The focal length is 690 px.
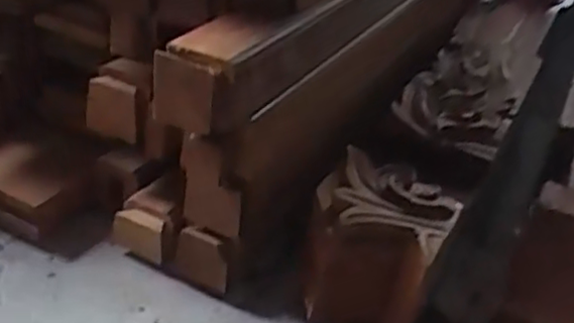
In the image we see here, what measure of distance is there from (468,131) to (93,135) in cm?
66.0

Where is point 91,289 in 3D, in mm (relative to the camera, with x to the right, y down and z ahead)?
(-299, 195, 1030)

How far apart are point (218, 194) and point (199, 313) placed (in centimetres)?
19.5

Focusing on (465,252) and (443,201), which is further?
(465,252)

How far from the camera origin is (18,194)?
42.24 inches

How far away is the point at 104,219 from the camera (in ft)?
3.977

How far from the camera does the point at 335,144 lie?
1201 mm

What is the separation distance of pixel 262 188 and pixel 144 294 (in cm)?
24.6

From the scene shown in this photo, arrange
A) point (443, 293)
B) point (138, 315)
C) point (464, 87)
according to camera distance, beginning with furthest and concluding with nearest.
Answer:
point (464, 87) > point (443, 293) > point (138, 315)

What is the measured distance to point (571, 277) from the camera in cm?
93.1

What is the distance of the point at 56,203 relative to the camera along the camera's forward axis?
1.211 metres

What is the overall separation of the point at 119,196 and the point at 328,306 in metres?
0.428

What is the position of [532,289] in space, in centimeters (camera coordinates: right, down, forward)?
(32.4, 16.9, 94.1)

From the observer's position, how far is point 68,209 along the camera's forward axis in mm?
1221

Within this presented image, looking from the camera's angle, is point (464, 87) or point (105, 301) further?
point (464, 87)

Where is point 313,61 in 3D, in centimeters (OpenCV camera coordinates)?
(4.0, -15.6, 107.2)

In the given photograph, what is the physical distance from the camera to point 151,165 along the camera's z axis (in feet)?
3.633

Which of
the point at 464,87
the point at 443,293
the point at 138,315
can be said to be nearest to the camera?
the point at 138,315

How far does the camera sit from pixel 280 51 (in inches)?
37.26

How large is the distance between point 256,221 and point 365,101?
385mm

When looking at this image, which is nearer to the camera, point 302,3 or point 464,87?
point 302,3

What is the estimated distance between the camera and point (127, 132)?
1.076 m

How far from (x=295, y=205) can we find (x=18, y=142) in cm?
50.4
